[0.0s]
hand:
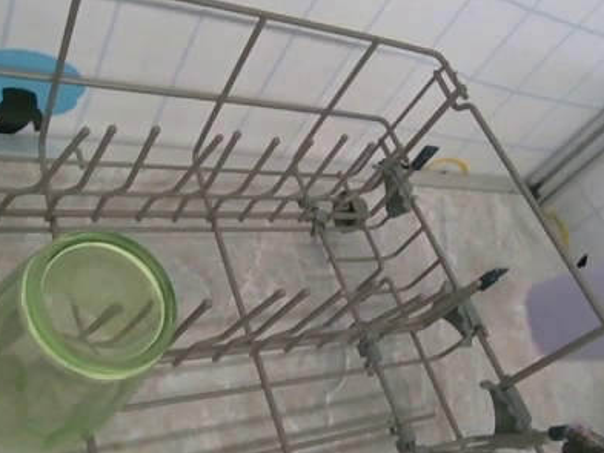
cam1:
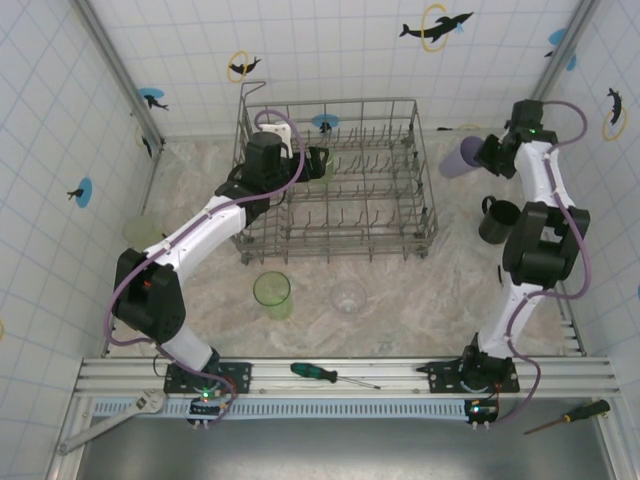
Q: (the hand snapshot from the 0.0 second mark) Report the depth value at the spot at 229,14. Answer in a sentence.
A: The distance between the lens and the spot at 229,14 is 443 millimeters.
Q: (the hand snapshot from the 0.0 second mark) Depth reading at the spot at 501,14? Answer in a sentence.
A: The depth of the spot at 501,14 is 541 millimeters.
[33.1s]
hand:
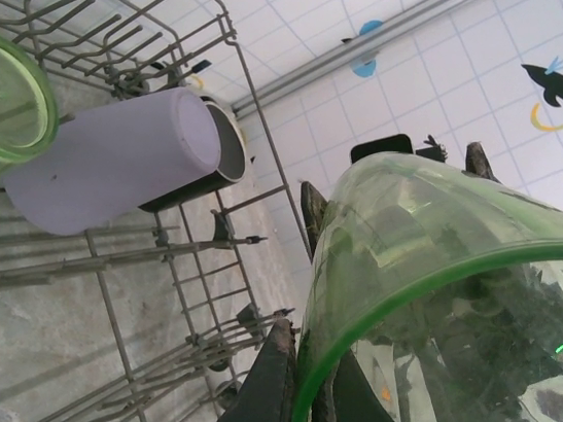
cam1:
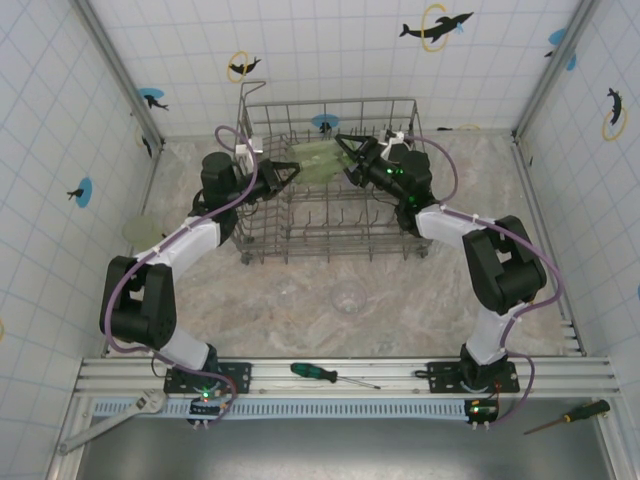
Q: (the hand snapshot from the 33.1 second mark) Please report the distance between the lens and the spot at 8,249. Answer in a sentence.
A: The camera is separated from the spot at 8,249 by 309 millimeters.
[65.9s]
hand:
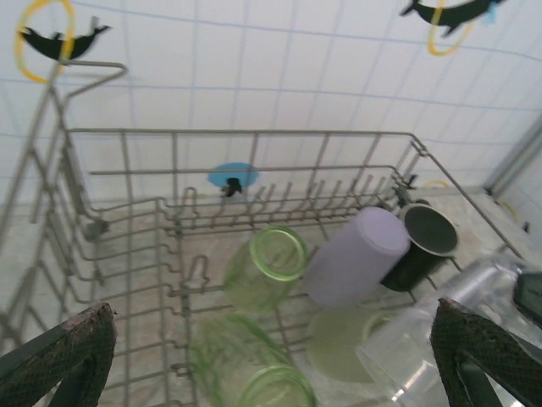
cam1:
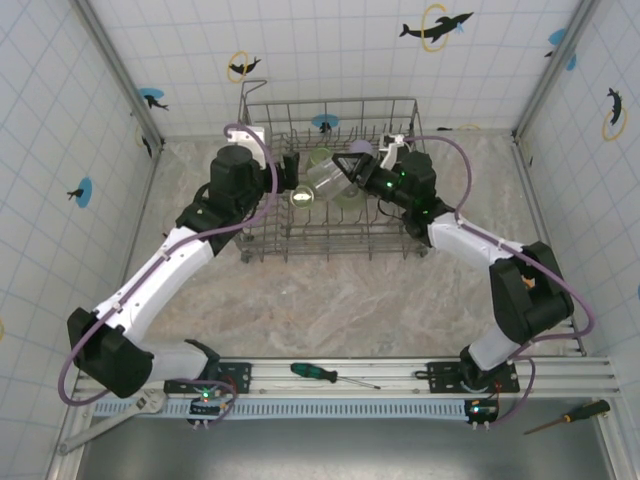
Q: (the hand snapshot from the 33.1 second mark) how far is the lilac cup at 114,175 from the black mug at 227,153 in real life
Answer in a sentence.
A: The distance separating the black mug at 227,153 and the lilac cup at 114,175 is roughly 133 millimeters.
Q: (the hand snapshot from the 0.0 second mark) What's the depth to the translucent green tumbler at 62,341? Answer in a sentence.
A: The translucent green tumbler at 62,341 lies at roughly 213 millimeters from the camera.
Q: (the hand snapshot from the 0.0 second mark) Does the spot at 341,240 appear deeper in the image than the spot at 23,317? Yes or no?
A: Yes
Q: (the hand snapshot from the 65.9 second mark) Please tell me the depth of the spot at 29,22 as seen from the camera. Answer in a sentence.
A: The camera is separated from the spot at 29,22 by 359 millimeters.
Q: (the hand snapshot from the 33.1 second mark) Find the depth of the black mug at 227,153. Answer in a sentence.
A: From the lens, the black mug at 227,153 is about 378 millimeters away.
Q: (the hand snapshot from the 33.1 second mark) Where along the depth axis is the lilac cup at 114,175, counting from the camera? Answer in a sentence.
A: Looking through the camera, the lilac cup at 114,175 is about 262 millimeters away.
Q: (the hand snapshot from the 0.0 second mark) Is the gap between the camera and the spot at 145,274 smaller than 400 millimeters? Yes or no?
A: Yes
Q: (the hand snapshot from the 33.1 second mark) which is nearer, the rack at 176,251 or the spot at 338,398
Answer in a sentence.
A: Comparing the rack at 176,251 with the spot at 338,398, the nearer to the camera is the spot at 338,398.
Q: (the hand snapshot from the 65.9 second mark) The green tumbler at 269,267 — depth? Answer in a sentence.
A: The distance between the camera and the green tumbler at 269,267 comes out to 338 millimeters.
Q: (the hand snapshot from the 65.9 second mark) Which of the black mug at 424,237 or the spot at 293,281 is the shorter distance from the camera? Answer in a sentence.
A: Of the black mug at 424,237 and the spot at 293,281, the lower depth value goes to the spot at 293,281.
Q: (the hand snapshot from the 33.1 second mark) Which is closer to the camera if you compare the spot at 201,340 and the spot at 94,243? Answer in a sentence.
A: Of the spot at 94,243 and the spot at 201,340, the one nearer the lens is the spot at 94,243.
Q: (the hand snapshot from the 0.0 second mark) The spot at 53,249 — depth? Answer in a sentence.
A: The camera depth at the spot at 53,249 is 229 millimeters.
